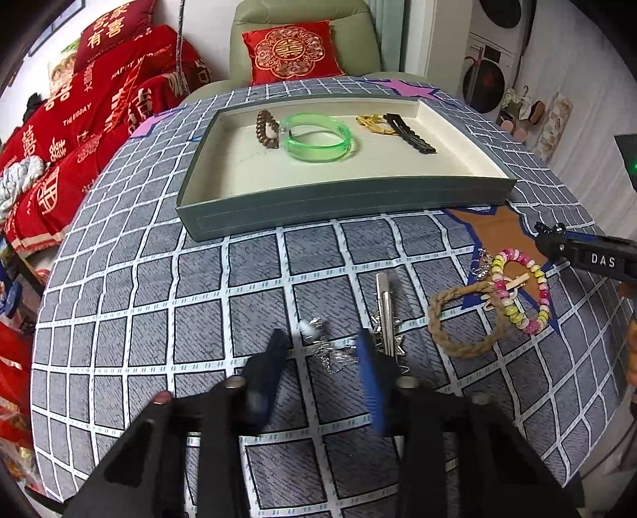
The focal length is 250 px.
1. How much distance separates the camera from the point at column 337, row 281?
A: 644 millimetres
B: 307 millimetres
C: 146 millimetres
C: 146 millimetres
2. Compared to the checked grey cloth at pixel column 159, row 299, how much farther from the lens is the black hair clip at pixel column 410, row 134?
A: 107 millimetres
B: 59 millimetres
A: 107 millimetres
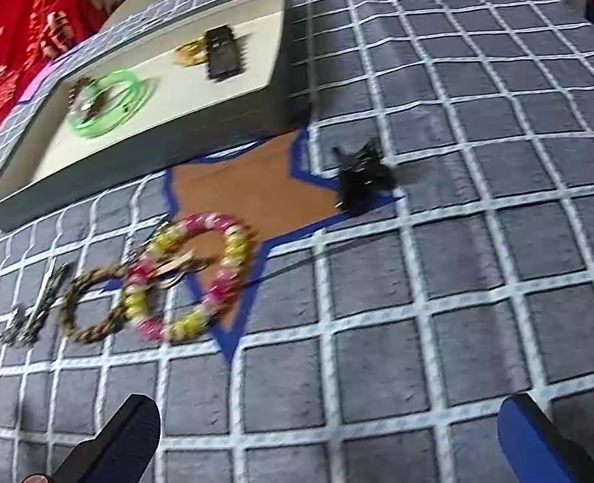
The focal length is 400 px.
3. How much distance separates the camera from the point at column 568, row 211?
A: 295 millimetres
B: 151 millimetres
B: 151 millimetres
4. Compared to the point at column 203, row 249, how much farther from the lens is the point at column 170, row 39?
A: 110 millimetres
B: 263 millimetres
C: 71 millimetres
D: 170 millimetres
D: 170 millimetres
